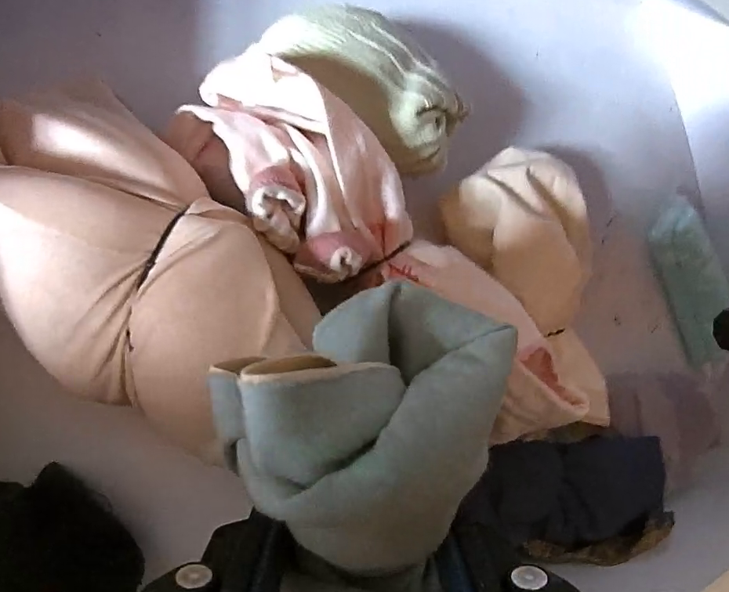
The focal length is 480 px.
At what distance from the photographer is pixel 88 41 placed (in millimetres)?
172

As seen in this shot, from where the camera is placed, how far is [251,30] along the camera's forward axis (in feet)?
0.641

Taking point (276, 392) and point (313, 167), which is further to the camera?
point (313, 167)

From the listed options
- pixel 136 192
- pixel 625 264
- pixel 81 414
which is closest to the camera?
pixel 136 192

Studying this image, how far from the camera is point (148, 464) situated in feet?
0.563

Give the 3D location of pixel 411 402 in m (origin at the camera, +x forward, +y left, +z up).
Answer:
(0.075, -0.007, -0.017)

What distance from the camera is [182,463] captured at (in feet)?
0.576

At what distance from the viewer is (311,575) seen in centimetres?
9.0

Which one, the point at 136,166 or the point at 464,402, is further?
the point at 136,166

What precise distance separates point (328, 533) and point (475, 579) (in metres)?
0.027

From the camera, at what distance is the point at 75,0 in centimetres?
17.0

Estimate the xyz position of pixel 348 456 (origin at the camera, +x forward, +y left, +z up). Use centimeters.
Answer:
(7.4, 0.3, -2.5)

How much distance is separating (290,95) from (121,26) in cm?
11.1

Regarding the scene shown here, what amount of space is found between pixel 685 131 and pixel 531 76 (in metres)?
0.143

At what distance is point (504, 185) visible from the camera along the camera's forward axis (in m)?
0.190

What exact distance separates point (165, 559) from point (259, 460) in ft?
0.444

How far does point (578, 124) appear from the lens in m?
0.252

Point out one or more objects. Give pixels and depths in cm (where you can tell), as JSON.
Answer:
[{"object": "grey-green rolled garment", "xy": [362, 428], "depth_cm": 7.4}, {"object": "dark navy garment", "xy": [581, 492]}]
